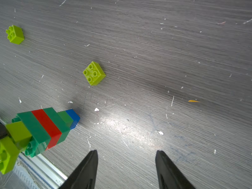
In camera coordinates, the matte grey wood grain at [46, 44] has a depth of 28.0 centimeters.
In the gripper's frame, the matte grey wood grain at [46, 44] sits relative to its pointing line, up or down, at 7.6 centimeters up.
Horizontally, the matte grey wood grain at [46, 44] is offset from the gripper to the left.
